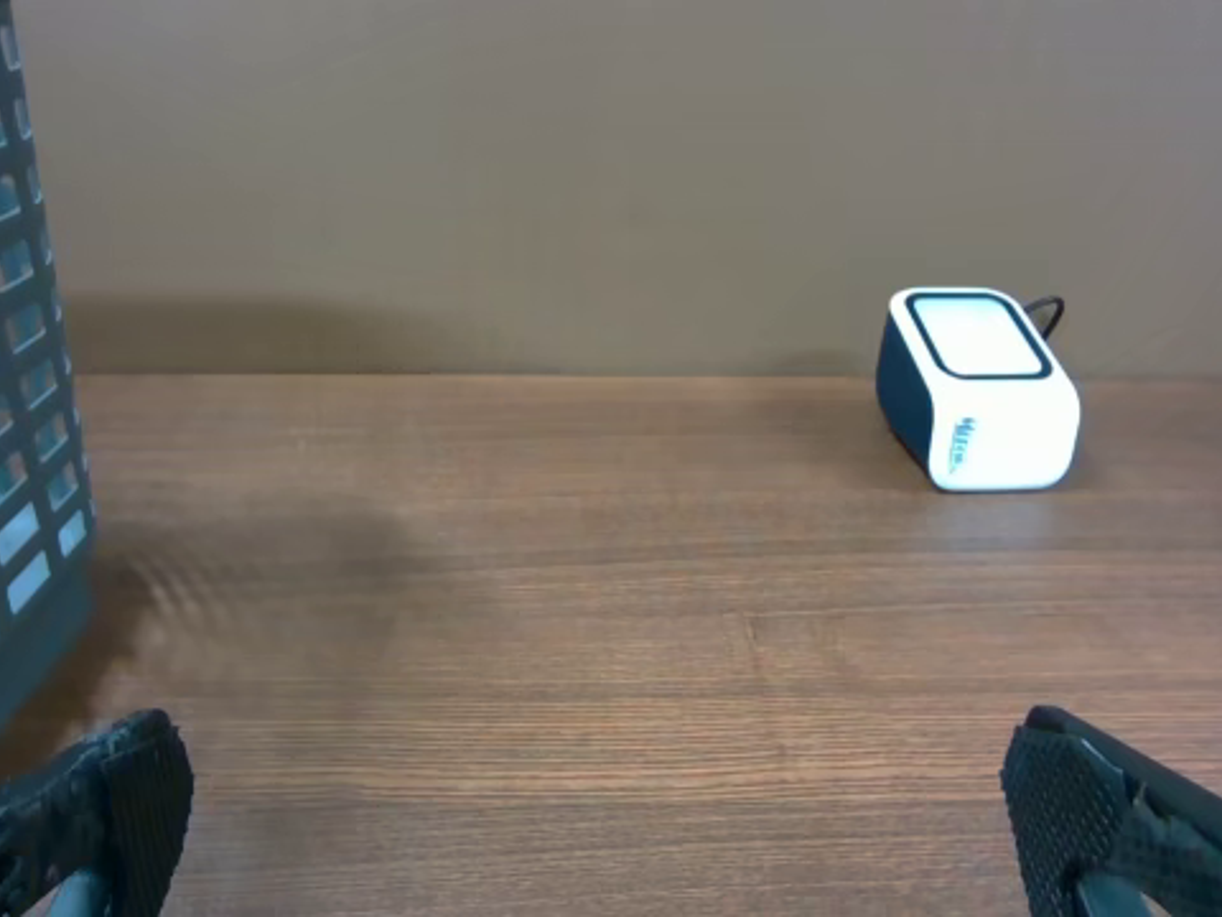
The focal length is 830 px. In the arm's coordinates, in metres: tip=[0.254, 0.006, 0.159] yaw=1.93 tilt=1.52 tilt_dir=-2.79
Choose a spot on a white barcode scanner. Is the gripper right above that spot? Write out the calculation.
White barcode scanner: at (976, 393)
Spot straight below the gripper: below the image
Offset right in the image ≈ 0.215 m
Offset up in the image ≈ 0.360 m
Image right, in the arm's axes = (cos(yaw), sin(yaw)) = (cos(1.93), sin(1.93)) = (-0.352, 0.936)
Image up, in the arm's axes = (-sin(yaw), cos(yaw)) = (-0.936, -0.352)
Move = offset right × image right + offset up × image up = 0.215 × (-0.352, 0.936) + 0.360 × (-0.936, -0.352) = (-0.413, 0.075) m
Goal = tip + move = (0.254, 0.006) + (-0.413, 0.075) = (-0.159, 0.081) m
Distance to move = √((-0.413)² + 0.075²) = 0.420 m
Lined up (within 0.02 m)? 0.420 ≥ 0.02, so no
